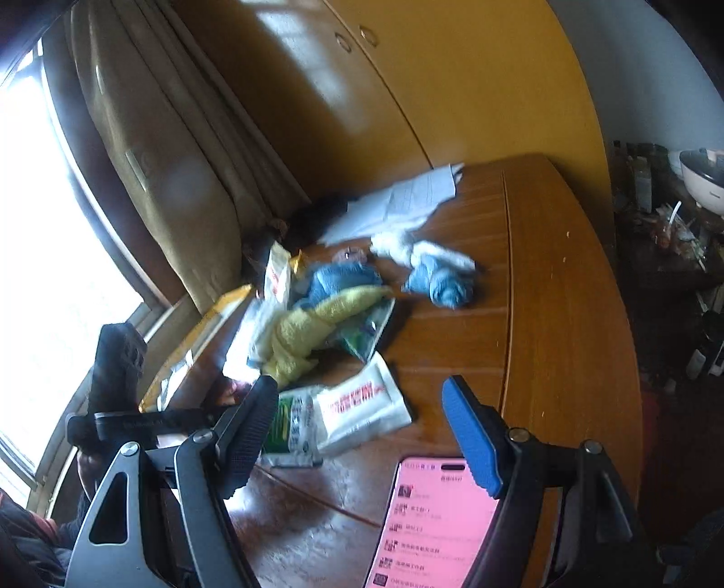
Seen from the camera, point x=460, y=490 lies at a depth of one hundred twenty-three millimetres.
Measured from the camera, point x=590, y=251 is two hundred seven millimetres away.
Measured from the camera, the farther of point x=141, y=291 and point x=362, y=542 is point x=141, y=291.
